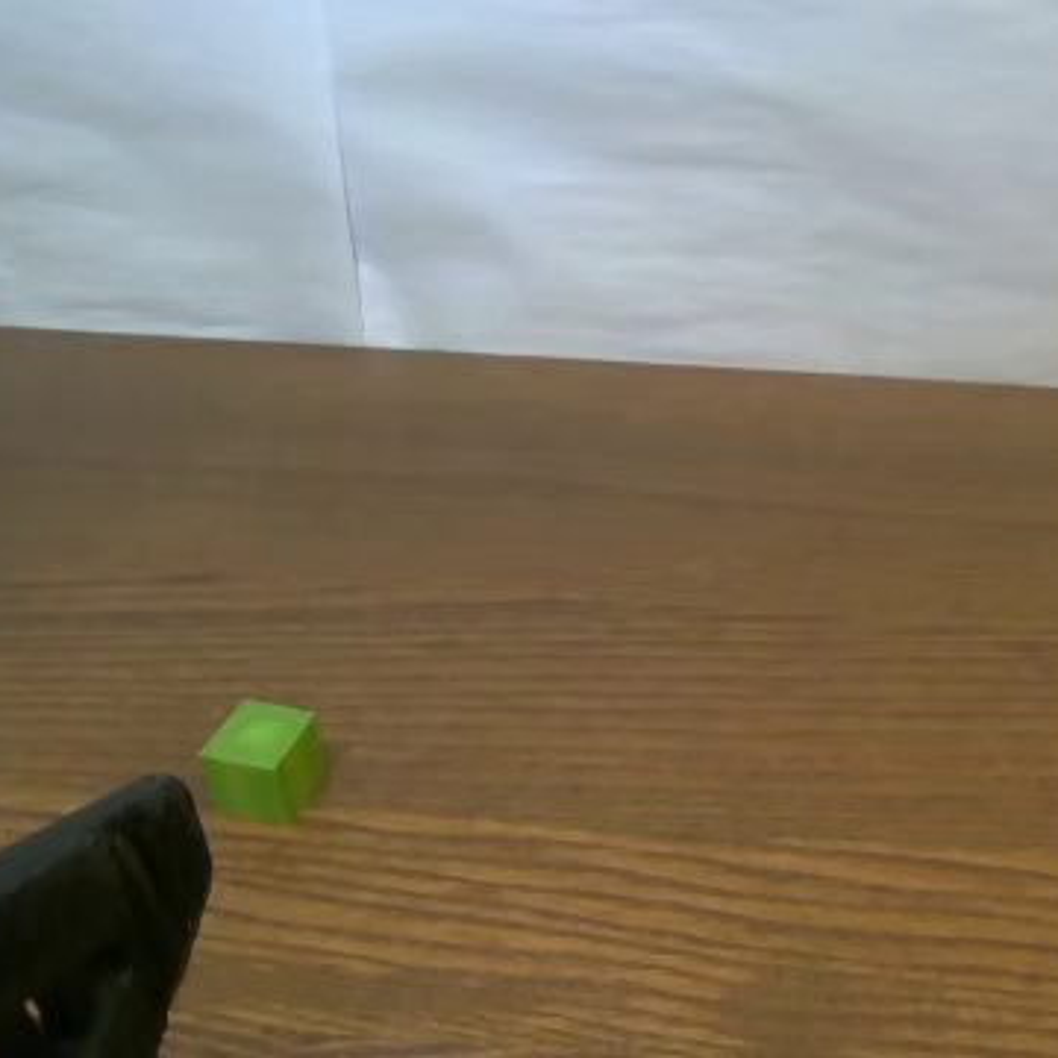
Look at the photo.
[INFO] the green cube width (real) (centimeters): 4
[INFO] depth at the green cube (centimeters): 30
